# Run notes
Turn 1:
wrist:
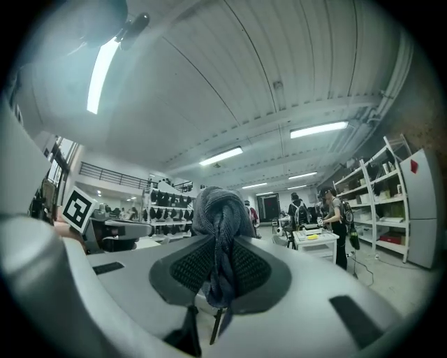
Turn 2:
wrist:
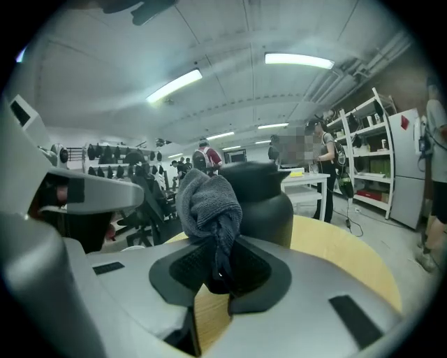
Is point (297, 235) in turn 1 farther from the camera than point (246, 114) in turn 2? no
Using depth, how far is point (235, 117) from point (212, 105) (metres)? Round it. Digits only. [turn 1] 0.5
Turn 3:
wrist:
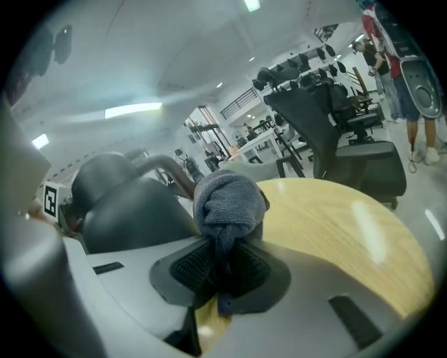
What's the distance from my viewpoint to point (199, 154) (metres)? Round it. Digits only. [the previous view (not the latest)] 1.8
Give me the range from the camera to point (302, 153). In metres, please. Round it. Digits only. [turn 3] 1.9
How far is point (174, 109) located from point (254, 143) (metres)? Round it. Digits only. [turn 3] 2.8
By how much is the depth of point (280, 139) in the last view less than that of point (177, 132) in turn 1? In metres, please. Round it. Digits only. 0.6
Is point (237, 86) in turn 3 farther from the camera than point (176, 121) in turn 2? yes
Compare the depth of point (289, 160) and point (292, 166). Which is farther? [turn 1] point (292, 166)
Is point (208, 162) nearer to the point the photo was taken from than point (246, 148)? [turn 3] no
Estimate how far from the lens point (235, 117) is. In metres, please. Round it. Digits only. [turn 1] 1.8
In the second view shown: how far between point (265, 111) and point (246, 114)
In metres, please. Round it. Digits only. 0.7
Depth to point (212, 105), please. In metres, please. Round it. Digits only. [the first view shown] 1.5
